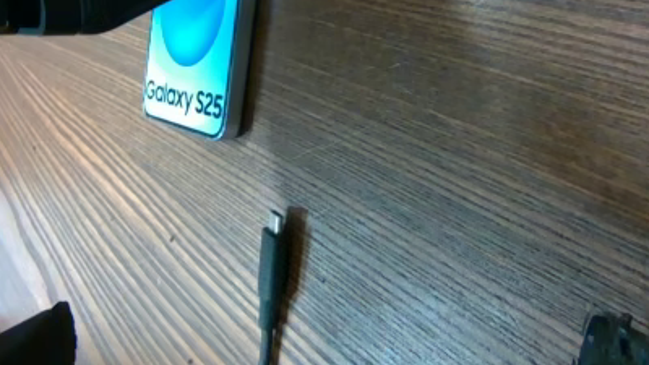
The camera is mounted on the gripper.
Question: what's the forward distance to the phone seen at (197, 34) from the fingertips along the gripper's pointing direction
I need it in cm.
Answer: about 12.8 centimeters

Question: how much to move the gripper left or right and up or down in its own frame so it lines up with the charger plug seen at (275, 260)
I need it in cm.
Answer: left 1.8 centimeters / down 3.4 centimeters

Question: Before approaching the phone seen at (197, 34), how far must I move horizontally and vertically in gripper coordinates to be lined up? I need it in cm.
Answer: left 5.1 centimeters / up 2.6 centimeters

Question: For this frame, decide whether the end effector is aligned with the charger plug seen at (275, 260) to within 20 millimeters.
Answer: no

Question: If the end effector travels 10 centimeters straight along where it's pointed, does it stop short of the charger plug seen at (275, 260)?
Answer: no

